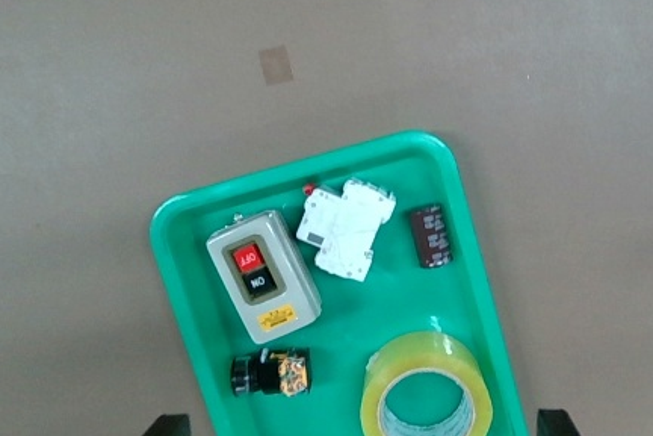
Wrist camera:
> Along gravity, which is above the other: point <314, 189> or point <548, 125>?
It's point <314, 189>.
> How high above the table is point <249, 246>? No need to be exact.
It's 49 millimetres up.
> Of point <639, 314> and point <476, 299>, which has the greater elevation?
It's point <476, 299>.
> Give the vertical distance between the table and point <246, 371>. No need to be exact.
It's 30 millimetres up.
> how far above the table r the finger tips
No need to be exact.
The drop is 354 millimetres.
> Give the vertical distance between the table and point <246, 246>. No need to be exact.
Its height is 49 millimetres.
